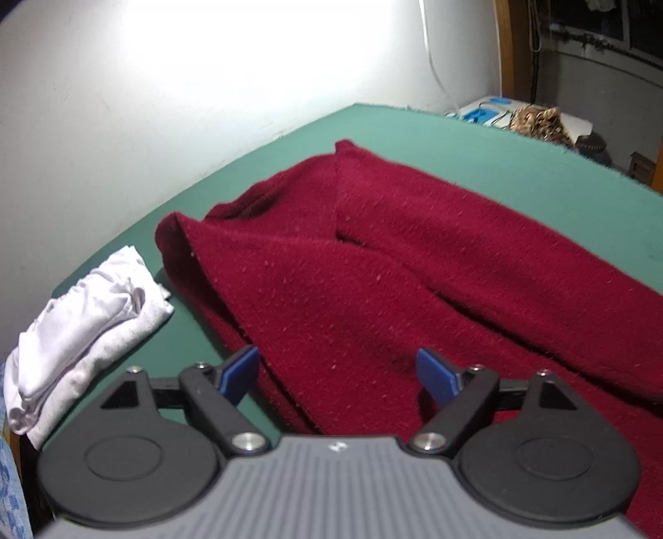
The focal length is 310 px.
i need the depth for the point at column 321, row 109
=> Measured from the camera, the point at column 321, row 109 is 24.9 in away.
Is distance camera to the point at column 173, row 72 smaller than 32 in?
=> yes
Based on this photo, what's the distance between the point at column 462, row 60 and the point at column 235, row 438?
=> As the crow flies, the point at column 462, row 60 to the point at column 235, row 438 is 47.6 in.
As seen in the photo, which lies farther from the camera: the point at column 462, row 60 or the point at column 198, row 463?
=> Comparing the point at column 198, row 463 and the point at column 462, row 60, the more distant object is the point at column 462, row 60.
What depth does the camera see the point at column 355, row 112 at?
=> From the viewpoint of this photo, the point at column 355, row 112 is 24.5 in away.
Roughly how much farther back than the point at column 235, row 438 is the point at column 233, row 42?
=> Relative to the point at column 235, row 438, the point at column 233, row 42 is further back by 14.8 in.
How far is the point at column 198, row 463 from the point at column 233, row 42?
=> distance from the point at column 198, row 463 to the point at column 233, row 42 is roughly 25.4 in
